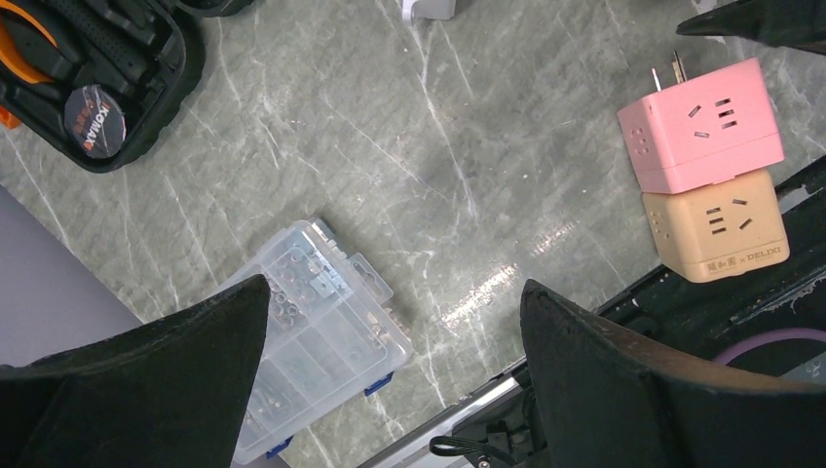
> To get the pink plastic cube adapter at x=703, y=136 out of the picture by the longest sideways route, do I slide it left or right?
left
> Should the operator aim the camera further right or left to push the tan plastic cube adapter at x=716, y=234 out of the frame sooner?
left
